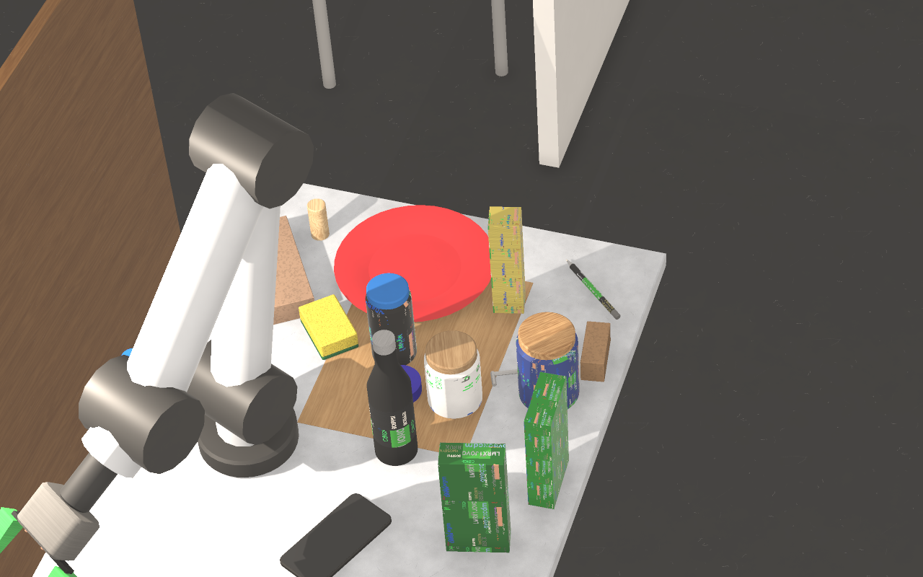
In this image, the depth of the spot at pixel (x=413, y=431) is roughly 10.4 ft.
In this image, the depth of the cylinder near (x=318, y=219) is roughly 11.4 ft.
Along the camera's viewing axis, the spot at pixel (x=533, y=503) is 10.3 ft out.
